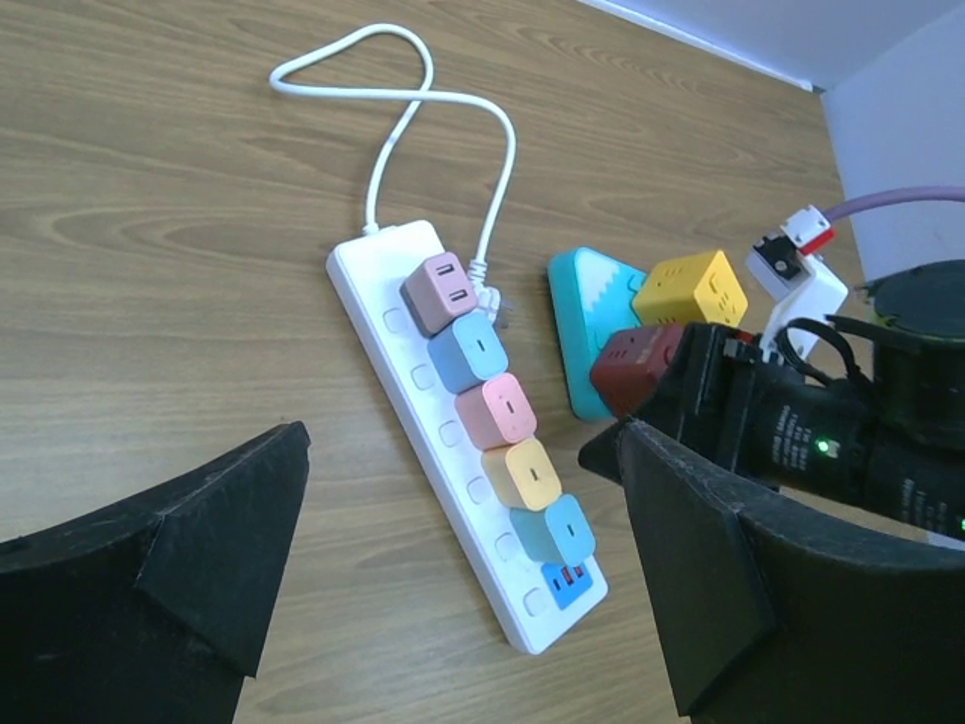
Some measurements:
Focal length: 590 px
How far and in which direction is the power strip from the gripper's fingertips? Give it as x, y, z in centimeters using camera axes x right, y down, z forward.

(-7.1, -8.4, 24.0)

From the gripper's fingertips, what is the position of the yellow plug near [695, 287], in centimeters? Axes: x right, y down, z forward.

(16.2, -7.8, 29.1)

